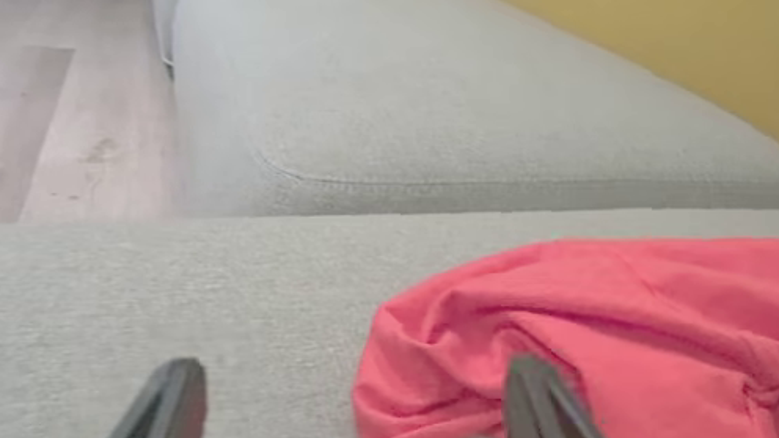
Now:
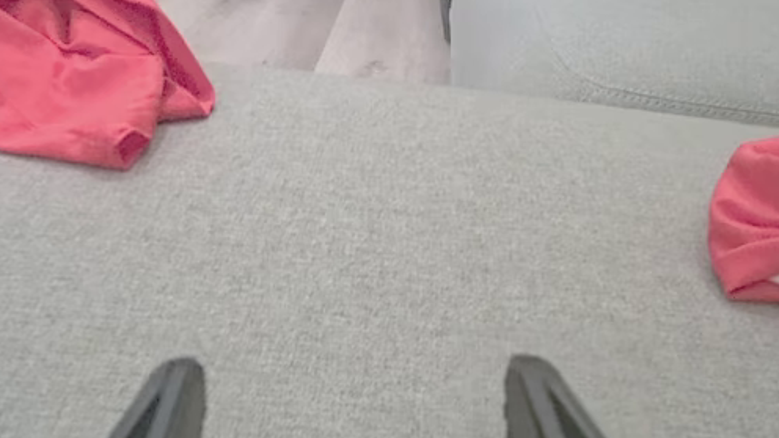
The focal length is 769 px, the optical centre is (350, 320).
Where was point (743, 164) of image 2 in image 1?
[380, 335]
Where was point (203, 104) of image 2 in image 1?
out of view
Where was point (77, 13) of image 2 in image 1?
out of view
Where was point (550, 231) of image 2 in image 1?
out of view
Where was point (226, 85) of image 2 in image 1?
out of view
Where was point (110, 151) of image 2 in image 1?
out of view
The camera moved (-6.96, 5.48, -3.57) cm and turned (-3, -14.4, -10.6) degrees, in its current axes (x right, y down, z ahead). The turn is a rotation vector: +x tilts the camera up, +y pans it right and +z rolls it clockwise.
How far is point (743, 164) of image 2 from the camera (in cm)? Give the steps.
Match in image 1: (380, 335)
Lens distortion: small
Corrected for the turn = (380, 335) rotated by (3, 14.4, 10.6) degrees = (579, 318)
Shift in x = 579 - 743 = -164 px
Pixels from centre = 579 - 350 = 229 px
Depth = (focal length * move right - pixels from centre * move ahead) / shift = (769 * (-6.96) - 229 * (-3.57)) / (-164) = (-5352.24 - (-817.53)) / (-164) = -4534.71 / (-164) = 27.7 cm
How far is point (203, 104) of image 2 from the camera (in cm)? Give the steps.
Match in image 1: out of view, so can't triangulate
Estimated depth ~ 35.8 cm
